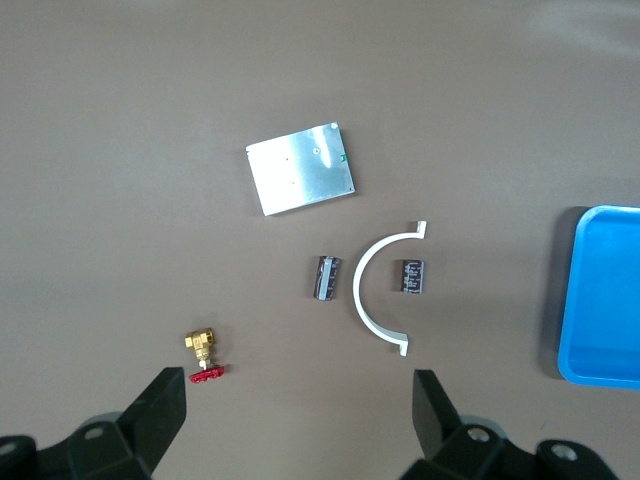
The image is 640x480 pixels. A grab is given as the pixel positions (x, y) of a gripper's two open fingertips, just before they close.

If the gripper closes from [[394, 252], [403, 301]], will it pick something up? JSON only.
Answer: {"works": false, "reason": "slips"}

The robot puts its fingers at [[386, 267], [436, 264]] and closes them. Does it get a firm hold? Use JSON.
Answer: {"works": true}

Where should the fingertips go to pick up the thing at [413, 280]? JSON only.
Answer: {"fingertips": [[394, 273], [426, 276]]}

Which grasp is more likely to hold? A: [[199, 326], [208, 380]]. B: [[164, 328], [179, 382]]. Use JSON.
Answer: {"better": "A", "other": "misses"}

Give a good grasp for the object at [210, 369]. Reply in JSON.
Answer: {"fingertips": [[194, 355], [220, 349]]}

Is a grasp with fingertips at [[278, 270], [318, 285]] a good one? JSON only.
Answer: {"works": false, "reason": "finger_hits_object"}

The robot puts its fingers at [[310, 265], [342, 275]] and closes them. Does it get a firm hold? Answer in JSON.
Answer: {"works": true}

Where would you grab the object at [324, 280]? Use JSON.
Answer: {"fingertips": [[311, 273], [340, 279]]}

